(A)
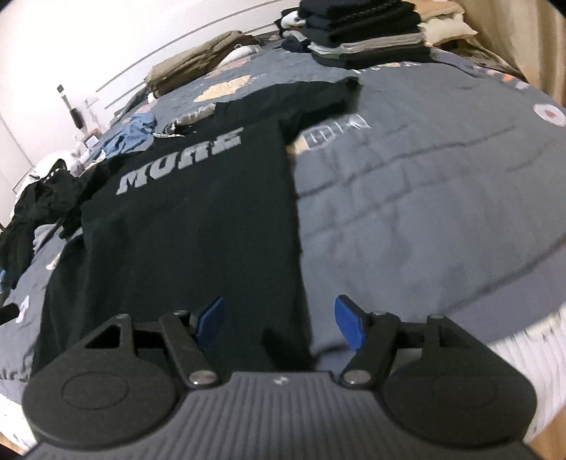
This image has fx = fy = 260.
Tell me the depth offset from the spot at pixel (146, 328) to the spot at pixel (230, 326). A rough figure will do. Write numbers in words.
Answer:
twelve centimetres
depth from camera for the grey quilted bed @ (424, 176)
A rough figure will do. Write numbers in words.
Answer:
twenty-three centimetres
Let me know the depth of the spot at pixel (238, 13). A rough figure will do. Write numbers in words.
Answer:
one hundred twenty-three centimetres
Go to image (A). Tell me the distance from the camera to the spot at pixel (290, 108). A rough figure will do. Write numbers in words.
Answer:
forty centimetres
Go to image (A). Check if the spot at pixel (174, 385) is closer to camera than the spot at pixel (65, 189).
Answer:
yes
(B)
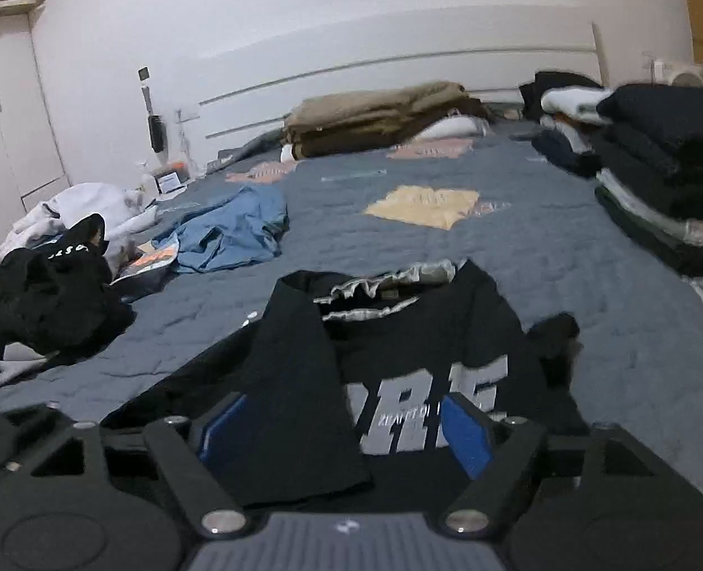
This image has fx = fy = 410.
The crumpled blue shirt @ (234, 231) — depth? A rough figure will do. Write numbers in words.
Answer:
seventy-three centimetres
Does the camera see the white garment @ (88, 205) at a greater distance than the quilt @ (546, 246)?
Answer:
yes
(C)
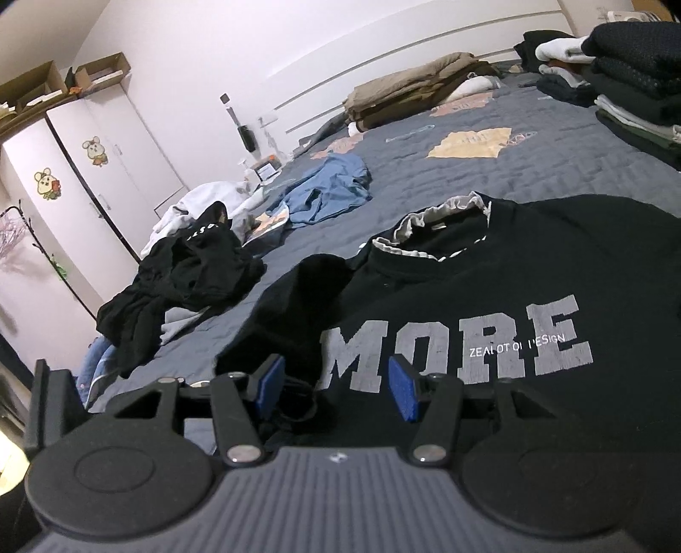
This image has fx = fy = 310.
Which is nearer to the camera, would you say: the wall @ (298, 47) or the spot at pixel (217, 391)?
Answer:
the spot at pixel (217, 391)
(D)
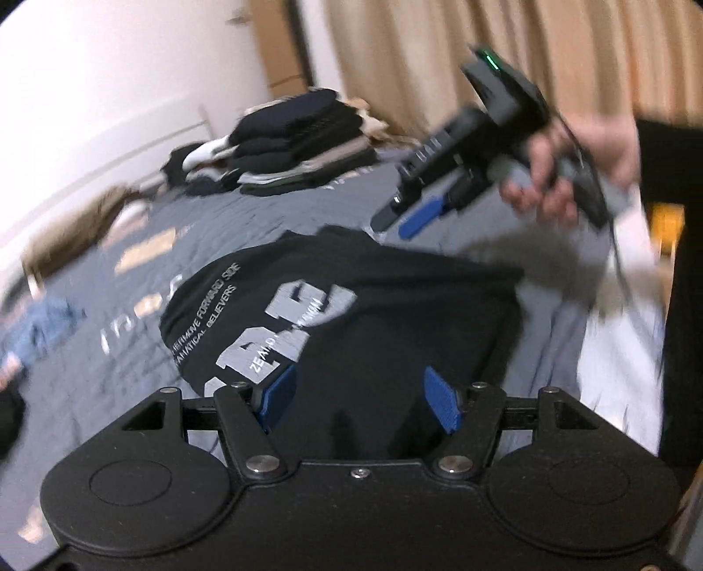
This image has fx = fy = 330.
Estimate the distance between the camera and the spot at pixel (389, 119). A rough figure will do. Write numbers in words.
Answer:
one hundred fifty-seven centimetres
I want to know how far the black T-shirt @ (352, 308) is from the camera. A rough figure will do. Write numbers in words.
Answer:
twenty-five centimetres
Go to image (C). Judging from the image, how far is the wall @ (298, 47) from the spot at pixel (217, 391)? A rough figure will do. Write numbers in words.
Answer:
one hundred eighty-nine centimetres
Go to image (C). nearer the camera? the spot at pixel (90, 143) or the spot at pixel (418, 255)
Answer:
the spot at pixel (418, 255)
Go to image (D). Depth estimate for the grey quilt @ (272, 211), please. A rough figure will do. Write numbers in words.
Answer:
sixty-eight centimetres
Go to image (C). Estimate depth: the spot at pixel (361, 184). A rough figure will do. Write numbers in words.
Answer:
sixty-seven centimetres
